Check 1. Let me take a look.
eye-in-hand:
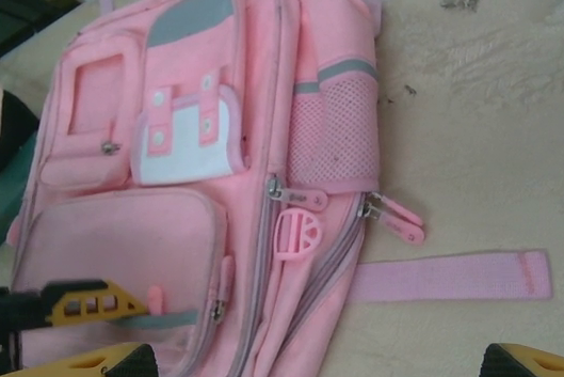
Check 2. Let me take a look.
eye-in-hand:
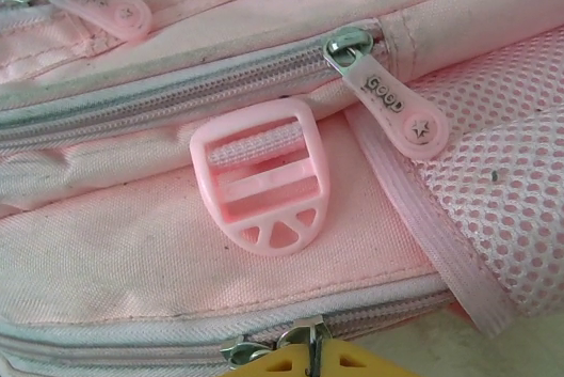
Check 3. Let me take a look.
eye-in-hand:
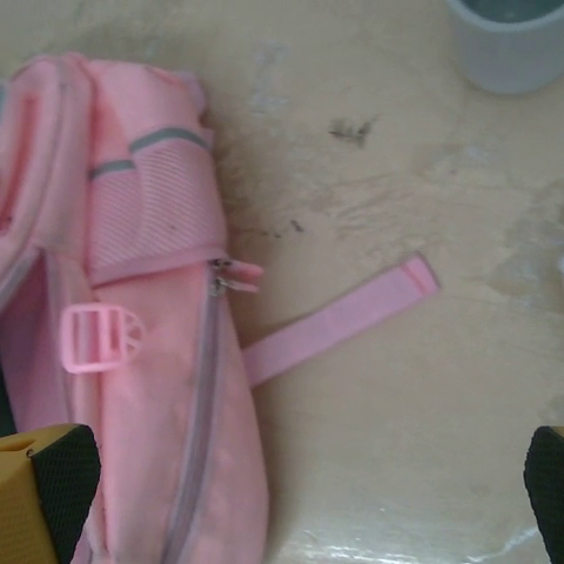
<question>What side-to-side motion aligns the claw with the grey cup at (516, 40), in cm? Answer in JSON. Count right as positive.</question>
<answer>{"right_cm": 9.6}</answer>
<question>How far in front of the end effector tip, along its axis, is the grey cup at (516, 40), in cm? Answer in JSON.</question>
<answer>{"answer_cm": 17.8}</answer>
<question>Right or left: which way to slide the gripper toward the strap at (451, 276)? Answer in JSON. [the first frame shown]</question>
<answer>{"answer": "right"}</answer>
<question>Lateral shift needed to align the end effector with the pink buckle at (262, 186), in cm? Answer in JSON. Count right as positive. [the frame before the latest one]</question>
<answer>{"right_cm": -1.7}</answer>
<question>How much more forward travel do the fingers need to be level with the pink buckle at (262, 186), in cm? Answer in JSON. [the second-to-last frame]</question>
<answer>{"answer_cm": 3.7}</answer>
